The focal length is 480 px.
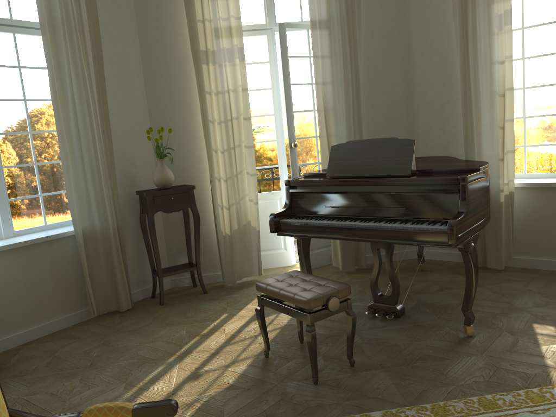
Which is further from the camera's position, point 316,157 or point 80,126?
point 316,157

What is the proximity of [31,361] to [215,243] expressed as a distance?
2.13 metres

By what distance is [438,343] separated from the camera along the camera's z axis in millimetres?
3353

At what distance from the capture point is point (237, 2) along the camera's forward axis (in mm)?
4782

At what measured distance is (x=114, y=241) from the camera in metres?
4.52

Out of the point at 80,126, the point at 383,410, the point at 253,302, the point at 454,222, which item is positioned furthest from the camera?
the point at 253,302

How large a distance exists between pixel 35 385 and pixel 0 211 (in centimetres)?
166

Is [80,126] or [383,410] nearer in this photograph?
[383,410]

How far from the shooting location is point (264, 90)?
541cm

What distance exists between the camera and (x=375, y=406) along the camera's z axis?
267 cm

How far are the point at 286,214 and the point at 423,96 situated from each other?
227 cm

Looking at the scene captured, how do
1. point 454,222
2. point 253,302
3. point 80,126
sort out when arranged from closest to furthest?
point 454,222 → point 80,126 → point 253,302

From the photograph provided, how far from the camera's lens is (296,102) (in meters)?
5.23

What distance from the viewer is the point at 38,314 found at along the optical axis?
4.17 metres

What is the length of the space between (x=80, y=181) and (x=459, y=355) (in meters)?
3.39

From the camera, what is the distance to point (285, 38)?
5.06m

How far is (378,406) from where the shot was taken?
266cm

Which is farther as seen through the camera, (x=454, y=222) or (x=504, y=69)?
(x=504, y=69)

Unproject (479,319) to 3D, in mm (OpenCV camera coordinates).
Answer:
(1544, 850, 3686)

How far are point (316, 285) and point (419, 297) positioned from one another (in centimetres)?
160

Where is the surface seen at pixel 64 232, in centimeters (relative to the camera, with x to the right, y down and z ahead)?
(-190, 22, 429)

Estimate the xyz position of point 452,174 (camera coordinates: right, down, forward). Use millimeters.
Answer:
(1217, -241, 3367)

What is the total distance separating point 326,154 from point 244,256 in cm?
140
